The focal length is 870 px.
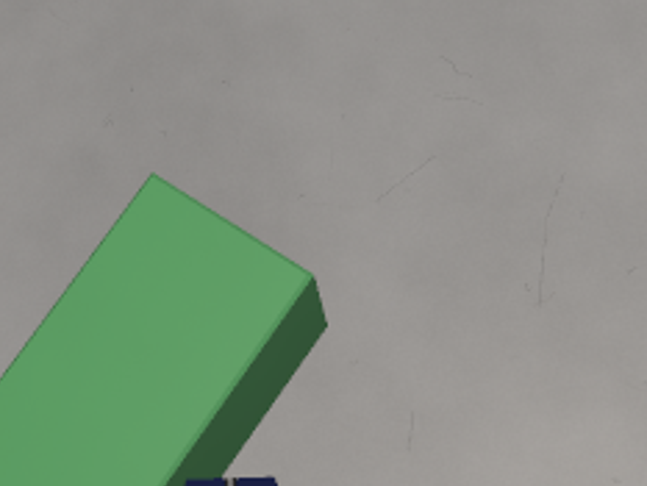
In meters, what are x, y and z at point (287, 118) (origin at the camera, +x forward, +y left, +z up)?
(0.227, 0.010, 0.032)

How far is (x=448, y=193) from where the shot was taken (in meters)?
0.218

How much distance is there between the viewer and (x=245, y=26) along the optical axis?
0.775 feet

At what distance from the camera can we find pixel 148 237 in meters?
0.170

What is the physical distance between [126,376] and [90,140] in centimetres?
9.0

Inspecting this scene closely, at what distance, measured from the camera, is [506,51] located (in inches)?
8.99

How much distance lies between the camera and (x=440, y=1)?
234 mm

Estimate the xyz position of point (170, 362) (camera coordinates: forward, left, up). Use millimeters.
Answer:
(162, 29, -23)

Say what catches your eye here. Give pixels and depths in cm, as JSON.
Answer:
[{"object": "block", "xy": [123, 398], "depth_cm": 16.0}]

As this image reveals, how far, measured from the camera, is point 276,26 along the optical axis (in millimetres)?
235

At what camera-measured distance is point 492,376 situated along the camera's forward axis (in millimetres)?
204

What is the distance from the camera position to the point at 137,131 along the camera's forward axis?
0.229 m
